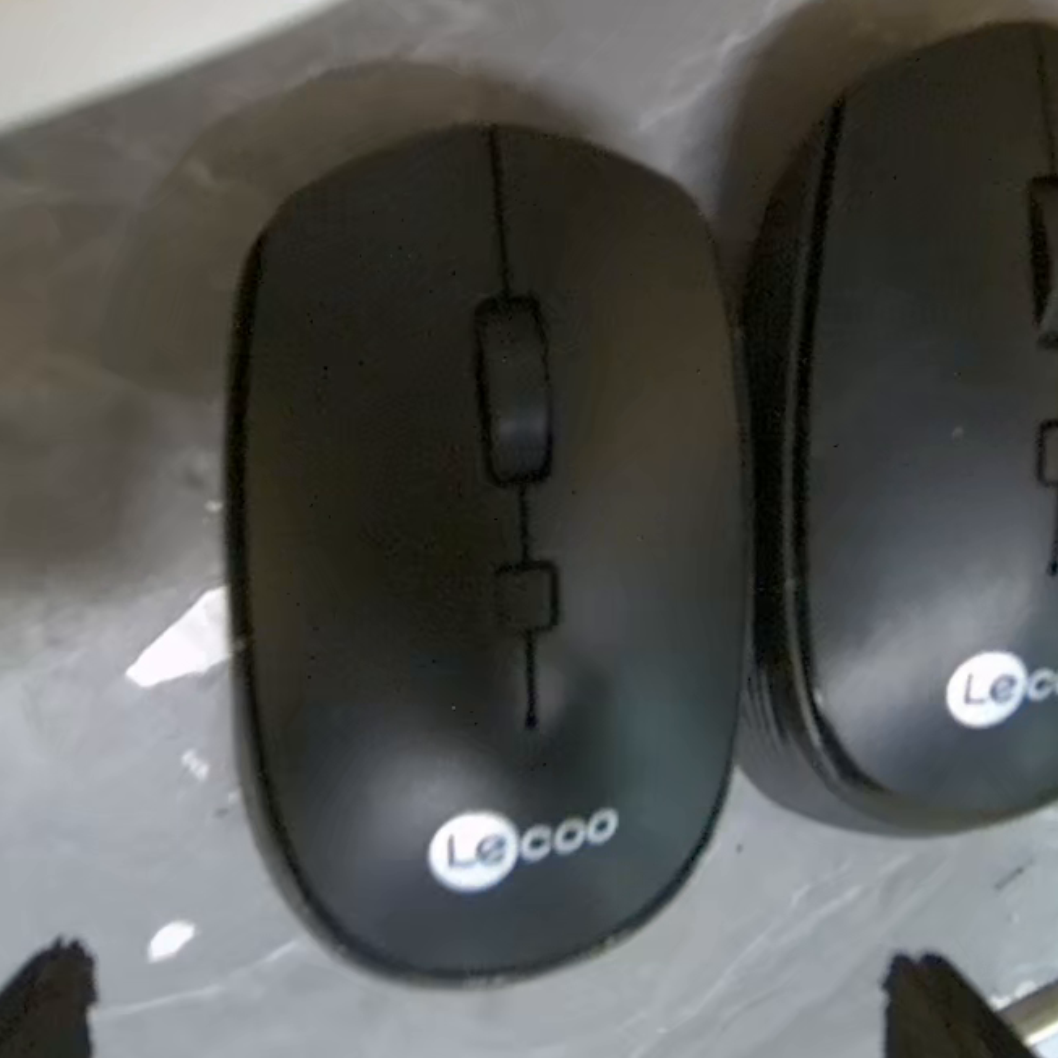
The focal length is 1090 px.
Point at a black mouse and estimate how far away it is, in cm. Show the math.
Position in the image: (488, 501)
Endpoints: (487, 127), (487, 977)
Apparent size = 977 − 127 = 850 px
Real size ≈ 8.6 cm
Distance from the camera = focal length × real size ÷ apparent size = 1090 × 8.6 ÷ 850 = 11.0 cm
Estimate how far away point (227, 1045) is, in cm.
15.5
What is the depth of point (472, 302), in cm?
10.6
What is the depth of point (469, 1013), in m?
0.164
